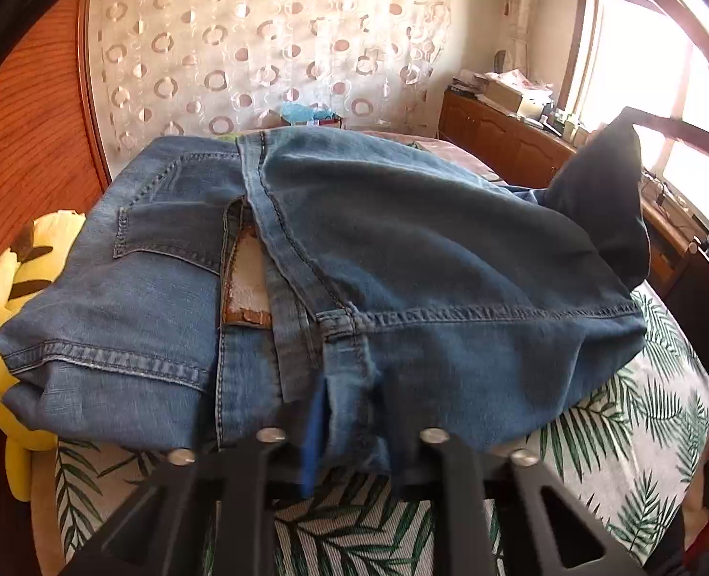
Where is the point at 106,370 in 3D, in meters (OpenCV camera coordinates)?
(-0.104, 0.032, 0.089)

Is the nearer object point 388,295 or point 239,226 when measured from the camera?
point 388,295

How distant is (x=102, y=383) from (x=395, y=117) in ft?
6.743

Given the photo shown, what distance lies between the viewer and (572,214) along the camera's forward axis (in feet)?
0.681

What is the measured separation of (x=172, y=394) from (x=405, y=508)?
11.6 cm

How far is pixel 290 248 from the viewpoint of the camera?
0.506 ft

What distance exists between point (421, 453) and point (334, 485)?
0.072 metres

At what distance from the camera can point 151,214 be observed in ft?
0.571

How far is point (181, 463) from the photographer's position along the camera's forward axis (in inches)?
2.26

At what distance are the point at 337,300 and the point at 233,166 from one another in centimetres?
17.0

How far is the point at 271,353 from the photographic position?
0.128 m

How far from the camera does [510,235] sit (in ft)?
0.598

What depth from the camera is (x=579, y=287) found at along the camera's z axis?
174 millimetres

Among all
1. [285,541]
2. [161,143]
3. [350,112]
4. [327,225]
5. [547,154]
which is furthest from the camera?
[350,112]

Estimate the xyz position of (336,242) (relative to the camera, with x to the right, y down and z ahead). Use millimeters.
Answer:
(-9, -24, 158)

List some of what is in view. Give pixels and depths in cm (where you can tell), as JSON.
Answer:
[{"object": "leaf-print sheet", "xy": [626, 432]}, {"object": "leg hem", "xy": [635, 311]}, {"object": "jeans", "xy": [409, 253], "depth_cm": 15.9}, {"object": "back pocket", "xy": [172, 224], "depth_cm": 16.6}]

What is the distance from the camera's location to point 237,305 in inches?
5.55

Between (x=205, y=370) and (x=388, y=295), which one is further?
(x=388, y=295)
